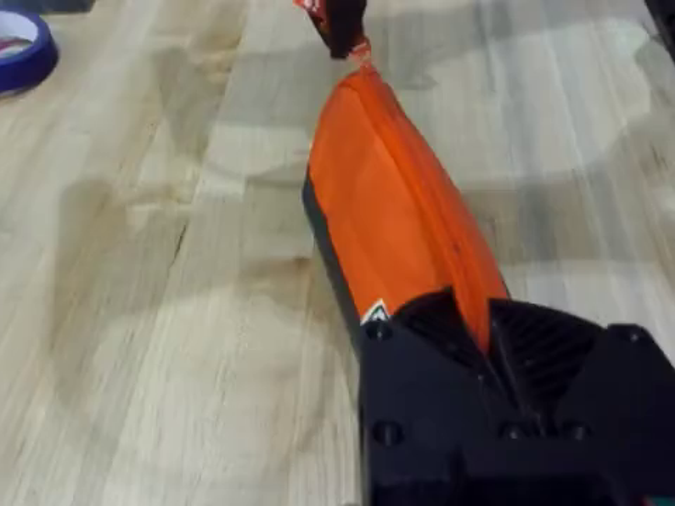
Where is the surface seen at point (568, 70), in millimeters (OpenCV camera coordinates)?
(185, -145, 404)

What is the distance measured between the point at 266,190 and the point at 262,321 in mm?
100

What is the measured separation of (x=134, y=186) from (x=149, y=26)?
0.189 m

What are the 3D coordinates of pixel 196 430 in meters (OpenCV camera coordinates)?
(-0.075, 0.095, 0.276)

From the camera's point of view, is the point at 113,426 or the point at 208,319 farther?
the point at 208,319

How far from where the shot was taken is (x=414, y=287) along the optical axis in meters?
0.209

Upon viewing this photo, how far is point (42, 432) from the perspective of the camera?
11.11 inches

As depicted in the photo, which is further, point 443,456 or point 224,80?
point 224,80

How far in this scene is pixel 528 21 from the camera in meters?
0.441

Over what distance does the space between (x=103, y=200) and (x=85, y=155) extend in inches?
1.95

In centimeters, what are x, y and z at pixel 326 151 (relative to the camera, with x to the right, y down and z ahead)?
(-0.5, -5.3, 26.9)

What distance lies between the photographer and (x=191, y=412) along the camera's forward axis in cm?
28.2

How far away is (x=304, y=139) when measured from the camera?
15.12 inches

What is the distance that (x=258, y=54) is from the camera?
0.441 meters

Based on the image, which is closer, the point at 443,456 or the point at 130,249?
the point at 443,456

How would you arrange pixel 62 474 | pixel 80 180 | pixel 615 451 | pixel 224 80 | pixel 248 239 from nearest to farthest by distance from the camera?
pixel 615 451 → pixel 62 474 → pixel 248 239 → pixel 80 180 → pixel 224 80

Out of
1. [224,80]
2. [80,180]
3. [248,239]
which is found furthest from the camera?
[224,80]

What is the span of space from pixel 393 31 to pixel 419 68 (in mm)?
53

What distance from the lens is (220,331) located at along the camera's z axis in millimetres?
306

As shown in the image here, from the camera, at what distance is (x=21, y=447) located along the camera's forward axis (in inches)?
10.98

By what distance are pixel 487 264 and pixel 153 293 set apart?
21.7 cm

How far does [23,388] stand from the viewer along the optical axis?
29.7cm

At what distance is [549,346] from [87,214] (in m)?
0.320
